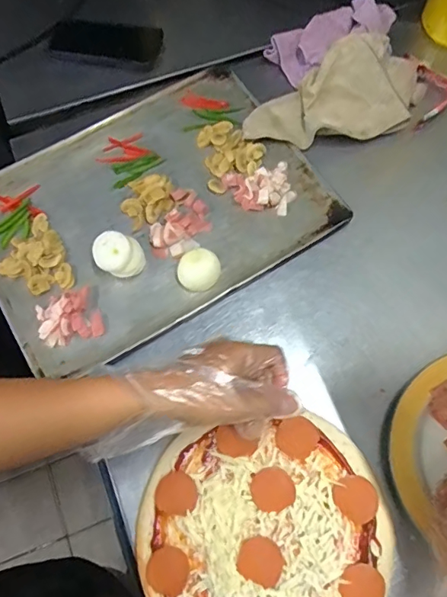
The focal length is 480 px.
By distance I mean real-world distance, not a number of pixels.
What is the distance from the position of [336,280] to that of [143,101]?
1.310 feet

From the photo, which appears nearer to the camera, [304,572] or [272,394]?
[272,394]

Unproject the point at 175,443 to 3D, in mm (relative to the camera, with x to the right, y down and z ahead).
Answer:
(-54, 162, 525)

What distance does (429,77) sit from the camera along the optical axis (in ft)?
2.361

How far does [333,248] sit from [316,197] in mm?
77

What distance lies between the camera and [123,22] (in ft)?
2.759

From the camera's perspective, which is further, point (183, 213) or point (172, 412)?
point (183, 213)

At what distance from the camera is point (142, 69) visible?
0.751 metres

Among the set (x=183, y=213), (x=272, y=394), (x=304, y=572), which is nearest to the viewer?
(x=272, y=394)

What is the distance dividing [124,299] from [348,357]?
28.8cm

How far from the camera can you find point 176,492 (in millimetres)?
499

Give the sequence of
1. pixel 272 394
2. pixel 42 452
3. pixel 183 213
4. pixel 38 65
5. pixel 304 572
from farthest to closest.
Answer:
pixel 38 65 > pixel 183 213 > pixel 304 572 > pixel 272 394 > pixel 42 452

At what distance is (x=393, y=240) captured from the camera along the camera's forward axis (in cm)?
63.7

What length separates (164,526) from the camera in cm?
49.1

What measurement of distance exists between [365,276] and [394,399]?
0.160 m

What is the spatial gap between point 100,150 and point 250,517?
53.5 cm

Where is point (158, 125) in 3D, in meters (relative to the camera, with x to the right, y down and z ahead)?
(-0.097, -0.258, 0.718)

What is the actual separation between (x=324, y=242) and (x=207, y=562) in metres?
0.402

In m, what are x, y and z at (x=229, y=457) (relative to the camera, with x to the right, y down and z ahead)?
(0.006, 0.173, 0.510)

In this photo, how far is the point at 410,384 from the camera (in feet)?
1.766

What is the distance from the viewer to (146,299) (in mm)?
607

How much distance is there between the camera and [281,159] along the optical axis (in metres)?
0.672

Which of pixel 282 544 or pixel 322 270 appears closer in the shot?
pixel 282 544
